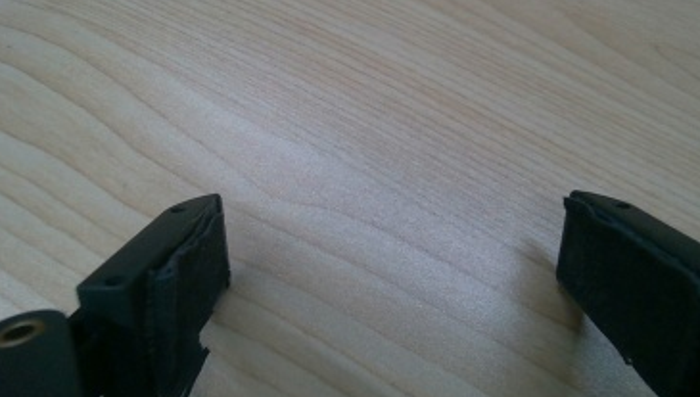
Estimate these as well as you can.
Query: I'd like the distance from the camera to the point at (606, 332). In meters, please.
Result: 0.077 metres.
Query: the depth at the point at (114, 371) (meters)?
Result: 0.063 metres.
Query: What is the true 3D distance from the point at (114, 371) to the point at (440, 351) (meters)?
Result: 0.066 metres.
